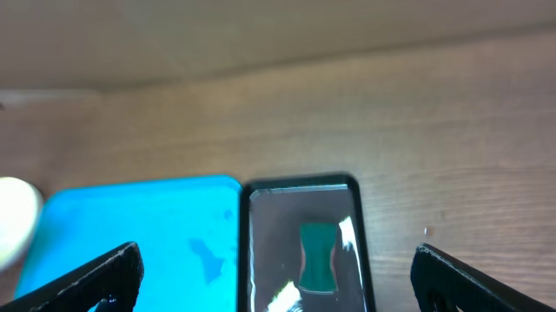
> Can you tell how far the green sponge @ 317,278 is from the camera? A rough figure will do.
0.39 m.
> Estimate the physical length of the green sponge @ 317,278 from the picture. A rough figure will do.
0.10 m.
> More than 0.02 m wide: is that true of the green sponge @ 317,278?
Yep.
